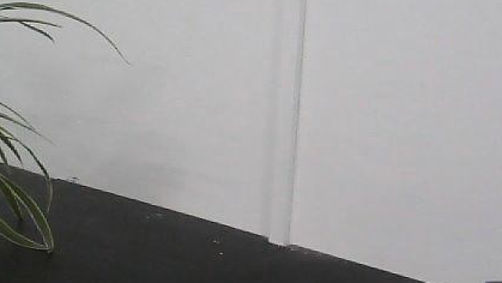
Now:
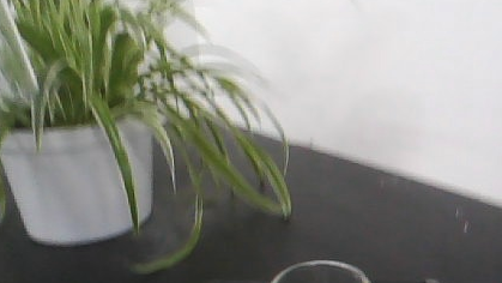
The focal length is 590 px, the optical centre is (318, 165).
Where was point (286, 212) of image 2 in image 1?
[49, 247]
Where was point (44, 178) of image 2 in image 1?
out of view
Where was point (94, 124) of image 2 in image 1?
out of view
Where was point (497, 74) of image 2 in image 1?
[247, 123]
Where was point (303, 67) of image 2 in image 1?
[68, 107]
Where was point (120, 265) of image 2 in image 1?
out of view
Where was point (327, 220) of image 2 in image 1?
[91, 253]
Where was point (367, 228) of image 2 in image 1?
[131, 259]
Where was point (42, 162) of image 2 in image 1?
out of view
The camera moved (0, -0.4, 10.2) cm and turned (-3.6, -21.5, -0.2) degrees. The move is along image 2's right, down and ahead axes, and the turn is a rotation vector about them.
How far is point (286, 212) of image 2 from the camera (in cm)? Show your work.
In image 1: (49, 247)
Lens distortion: small
With the camera's turn undone = (49, 247) rotated by (3.6, 21.5, 0.2) degrees = (288, 203)
Disparity in y = 203 − 212 = -9 px, too small to triangulate
Estimated depth ≈ 70.4 cm
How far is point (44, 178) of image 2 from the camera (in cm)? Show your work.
In image 1: out of view, so can't triangulate
Estimated depth ≈ 61.5 cm
